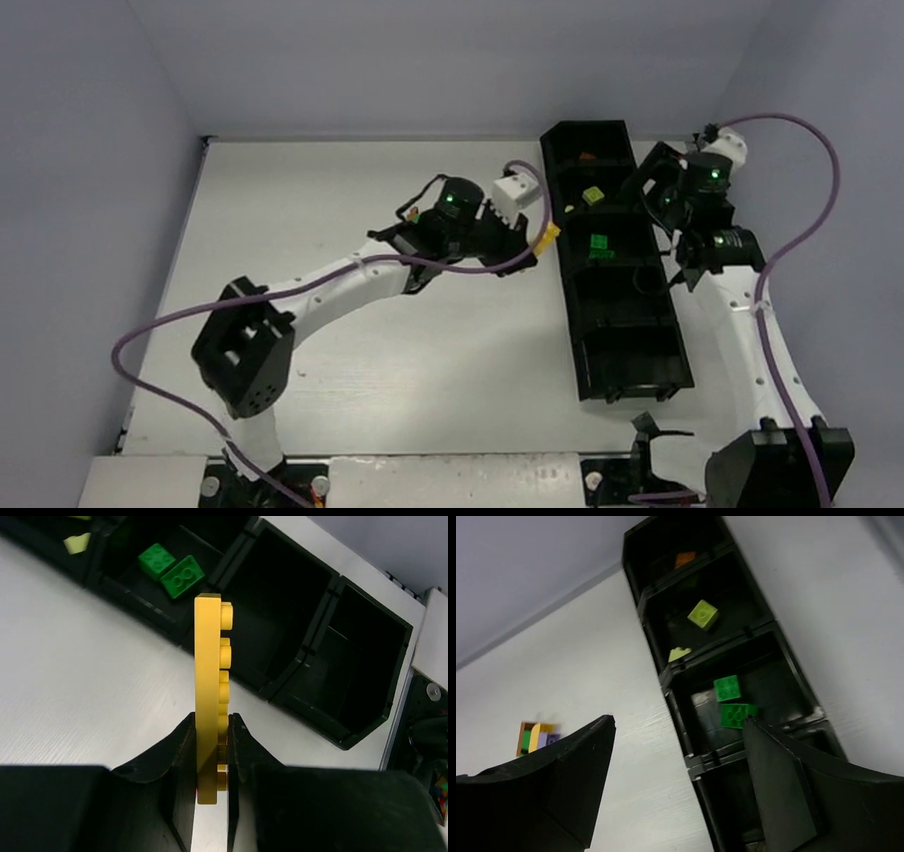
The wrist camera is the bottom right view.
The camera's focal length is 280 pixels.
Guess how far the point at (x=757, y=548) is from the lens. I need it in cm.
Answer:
The depth of the point at (x=757, y=548) is 42.0 centimetres.
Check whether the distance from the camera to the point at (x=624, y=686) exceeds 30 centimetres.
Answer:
Yes
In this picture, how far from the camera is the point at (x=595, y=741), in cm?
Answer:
Measured from the camera, the point at (x=595, y=741) is 11.9 centimetres away.
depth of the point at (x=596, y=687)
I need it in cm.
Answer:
In this image, the depth of the point at (x=596, y=687) is roughly 48.5 centimetres.
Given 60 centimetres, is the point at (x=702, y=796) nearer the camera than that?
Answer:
Yes
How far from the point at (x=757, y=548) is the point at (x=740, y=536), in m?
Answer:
The vector from the point at (x=740, y=536) to the point at (x=757, y=548) has a length of 0.038 metres.
